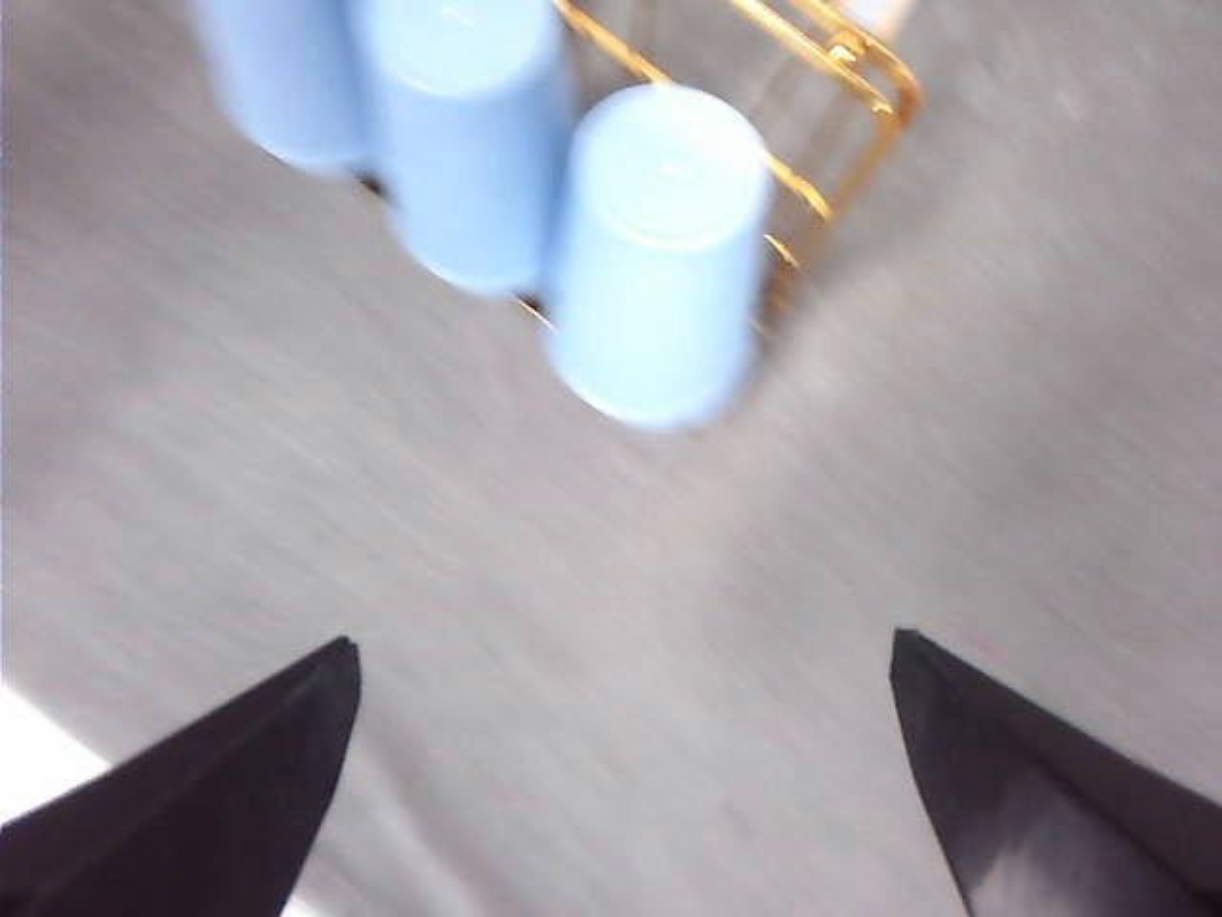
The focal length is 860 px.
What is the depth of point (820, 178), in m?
0.42
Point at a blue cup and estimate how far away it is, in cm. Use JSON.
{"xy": [655, 281], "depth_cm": 26.3}
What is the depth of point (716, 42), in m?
0.42
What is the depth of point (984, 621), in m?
0.39
